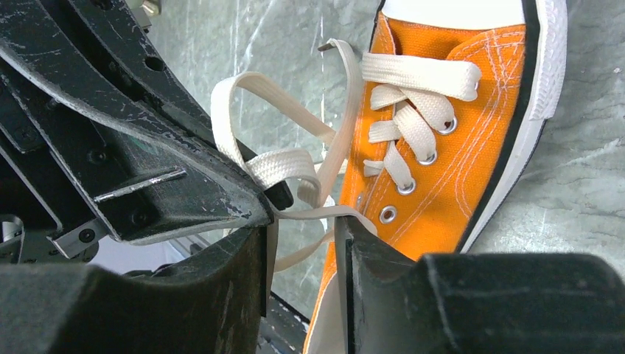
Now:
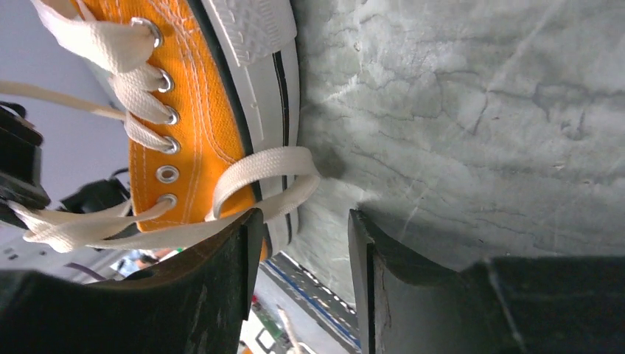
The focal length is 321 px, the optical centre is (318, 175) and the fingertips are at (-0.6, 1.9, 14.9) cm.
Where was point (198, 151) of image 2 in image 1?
[431, 196]
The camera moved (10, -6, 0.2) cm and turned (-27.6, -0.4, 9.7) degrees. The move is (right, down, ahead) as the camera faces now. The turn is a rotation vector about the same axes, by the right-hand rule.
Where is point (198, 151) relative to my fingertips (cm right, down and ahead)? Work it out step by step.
Same point in image 1: (431, 196)
Lens distortion: small
With the camera's turn undone = (431, 196) rotated by (27.6, 0.4, -9.7) degrees = (434, 11)
Parallax in x = 434 − 198 = 236 px
Pixels from centre = 434 − 318 = 116 px
Depth = (focal length × move right − pixels from centre × move ahead) ÷ parallax = (321 × 10 − 116 × 0.2) ÷ 236 = (3210 − 23.2) ÷ 236 = 3186.8 ÷ 236 = 13.5 cm
Right of the camera = (x − centre x) × depth ÷ focal length = (198 − 318) × 13.5 ÷ 321 = -5.0 cm
Down from the camera = (y − centre y) × depth ÷ focal length = (151 − 175) × 13.5 ÷ 321 = -1.0 cm
Offset = (right, down, depth) − fingertips = (-5.0, -1.0, 13.5) − (-0.6, 1.9, 14.9) = (-4.4, -2.9, -1.4) cm
Between the fingers? no
